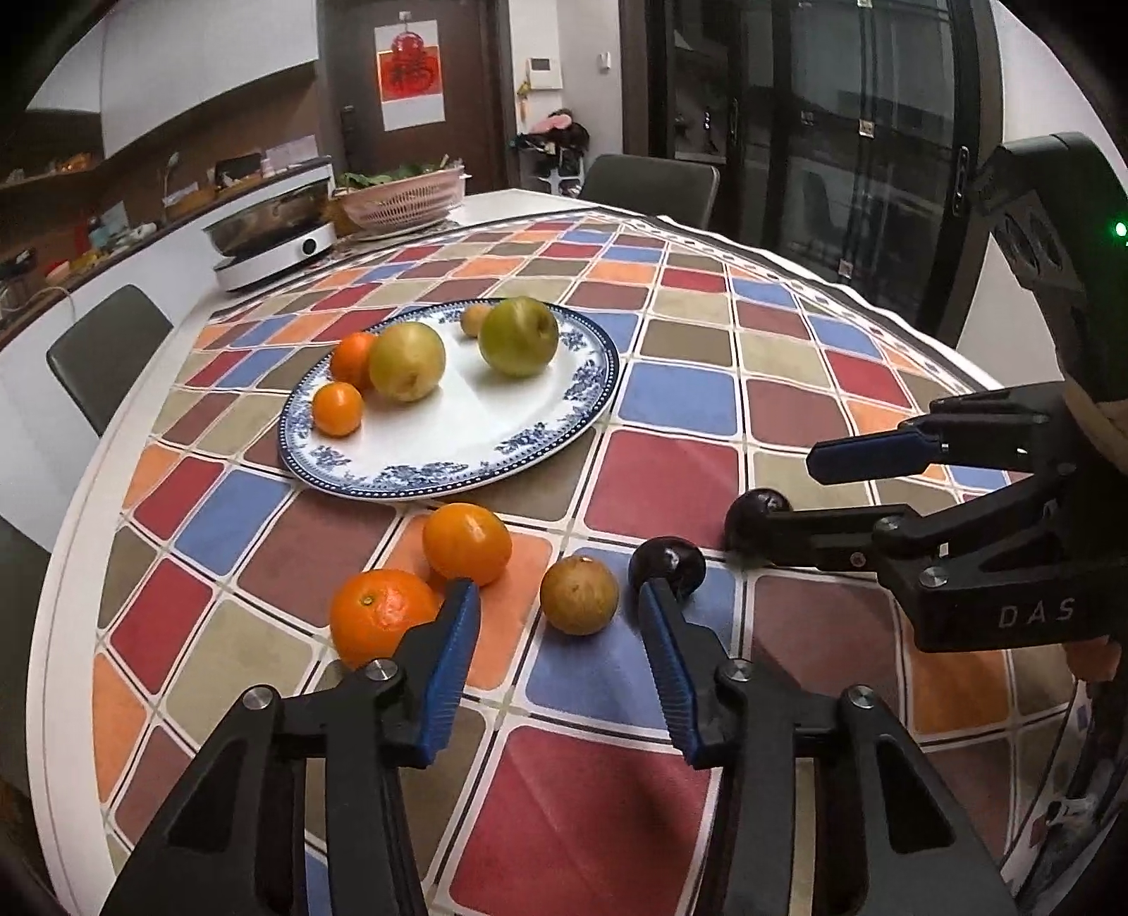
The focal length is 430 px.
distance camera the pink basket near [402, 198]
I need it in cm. 57.4cm
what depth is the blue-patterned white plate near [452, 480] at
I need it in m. 0.187m
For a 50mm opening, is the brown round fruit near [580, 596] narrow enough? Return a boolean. true
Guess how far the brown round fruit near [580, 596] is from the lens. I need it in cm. 13.4cm
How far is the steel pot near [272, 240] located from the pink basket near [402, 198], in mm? 238mm
